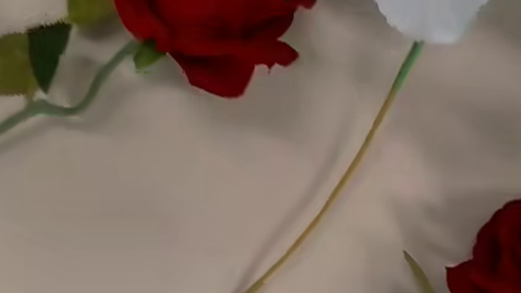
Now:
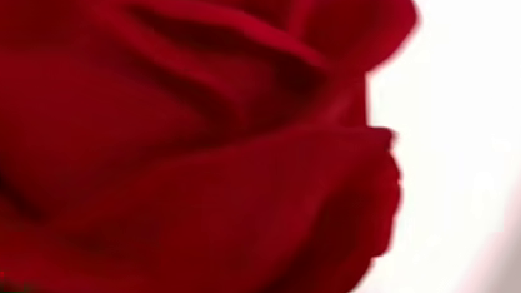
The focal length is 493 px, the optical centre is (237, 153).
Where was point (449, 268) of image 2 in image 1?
out of view
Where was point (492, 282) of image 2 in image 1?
out of view
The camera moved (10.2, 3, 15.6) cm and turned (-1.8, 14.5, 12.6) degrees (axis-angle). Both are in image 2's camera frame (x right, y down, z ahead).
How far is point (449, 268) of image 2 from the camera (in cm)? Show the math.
Same point in image 1: out of view, so can't triangulate
Depth ≈ 13.2 cm
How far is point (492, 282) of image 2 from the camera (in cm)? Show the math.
Same point in image 1: out of view, so can't triangulate
Depth ≈ 13.5 cm
